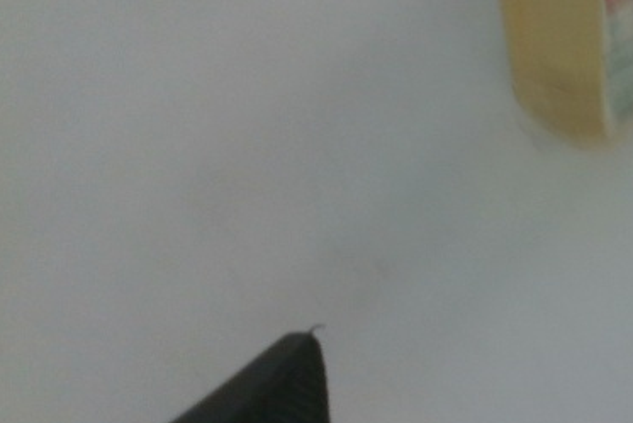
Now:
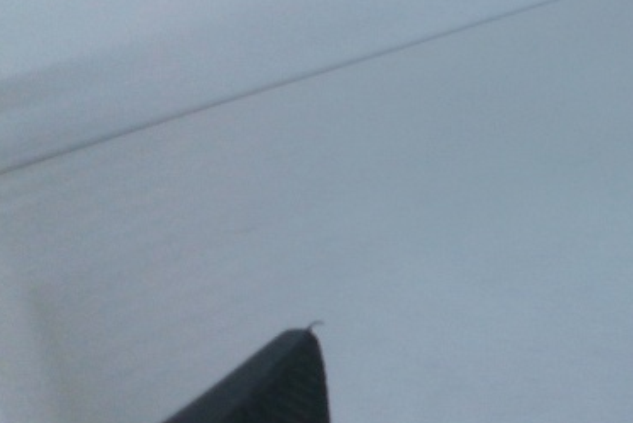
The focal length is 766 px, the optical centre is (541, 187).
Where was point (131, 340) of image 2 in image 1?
out of view
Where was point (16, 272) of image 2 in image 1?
out of view
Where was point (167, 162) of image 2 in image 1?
out of view
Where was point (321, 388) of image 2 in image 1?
on the gripper
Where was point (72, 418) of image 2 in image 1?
out of view
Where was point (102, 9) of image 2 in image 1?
out of view
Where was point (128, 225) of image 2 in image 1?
out of view
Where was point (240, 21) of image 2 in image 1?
out of view
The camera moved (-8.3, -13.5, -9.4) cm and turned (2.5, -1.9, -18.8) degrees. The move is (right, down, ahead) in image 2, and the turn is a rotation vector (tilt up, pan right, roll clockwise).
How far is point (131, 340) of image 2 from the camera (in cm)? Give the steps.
Same point in image 1: out of view, so can't triangulate
Depth by eye: about 46.5 cm
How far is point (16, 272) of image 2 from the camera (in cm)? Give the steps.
Same point in image 1: out of view, so can't triangulate
Depth by eye: about 48.7 cm
